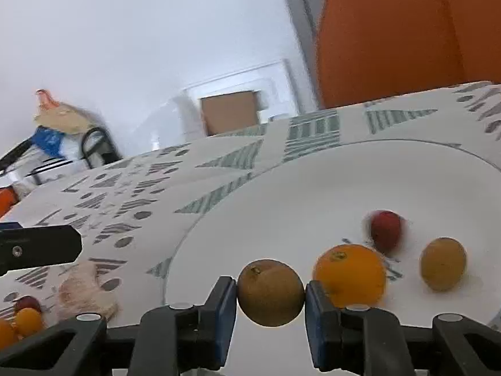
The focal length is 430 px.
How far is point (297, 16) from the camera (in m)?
1.556
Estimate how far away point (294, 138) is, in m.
0.447
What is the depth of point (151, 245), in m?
0.348
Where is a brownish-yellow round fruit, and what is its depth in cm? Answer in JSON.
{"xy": [272, 294], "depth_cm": 12.7}
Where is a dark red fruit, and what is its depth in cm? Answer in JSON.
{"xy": [387, 227], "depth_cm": 24.6}
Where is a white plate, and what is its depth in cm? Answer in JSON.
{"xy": [310, 204], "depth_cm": 30.1}
